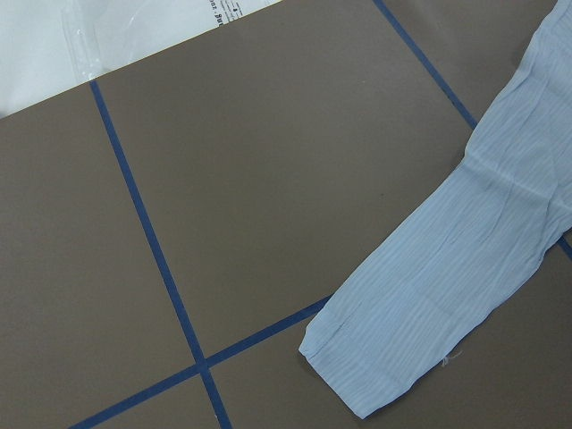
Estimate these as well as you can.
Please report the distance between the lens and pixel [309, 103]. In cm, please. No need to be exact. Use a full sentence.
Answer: Pixel [309, 103] has a depth from the camera of 52 cm.
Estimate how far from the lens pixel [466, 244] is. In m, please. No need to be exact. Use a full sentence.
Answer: The distance from the camera to pixel [466, 244] is 0.45 m.
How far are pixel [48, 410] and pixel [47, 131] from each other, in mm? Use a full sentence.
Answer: Pixel [48, 410] and pixel [47, 131] sit about 331 mm from each other.
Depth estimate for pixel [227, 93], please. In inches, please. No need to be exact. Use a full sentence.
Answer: From the lens, pixel [227, 93] is about 21 in away.
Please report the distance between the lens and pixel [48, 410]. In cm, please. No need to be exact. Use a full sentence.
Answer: The distance from the camera to pixel [48, 410] is 41 cm.
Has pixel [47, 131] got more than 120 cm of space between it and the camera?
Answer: no
